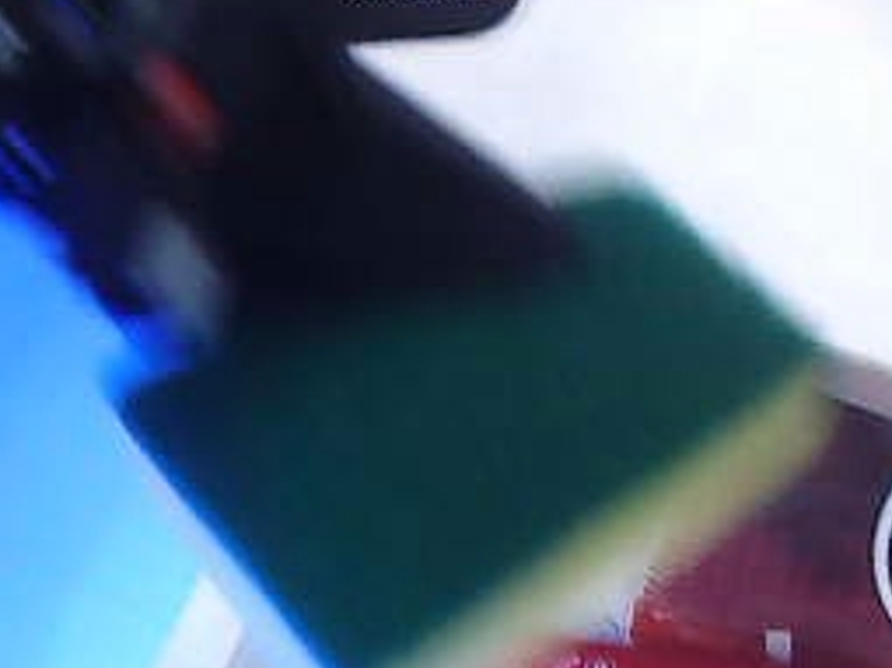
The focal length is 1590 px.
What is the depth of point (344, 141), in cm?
24.8
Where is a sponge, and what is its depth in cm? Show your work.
Location: (435, 480)
Edge pixels: (422, 302), (601, 611)
Span in pixels = √((601 - 422)² + (611 - 302)²) = 357 px
True span ≈ 5.7 cm
Depth = focal length × true span / span in pixels = 1590 × 5.7 / 357 = 25.4 cm
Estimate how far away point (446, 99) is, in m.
0.372
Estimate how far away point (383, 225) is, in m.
0.256
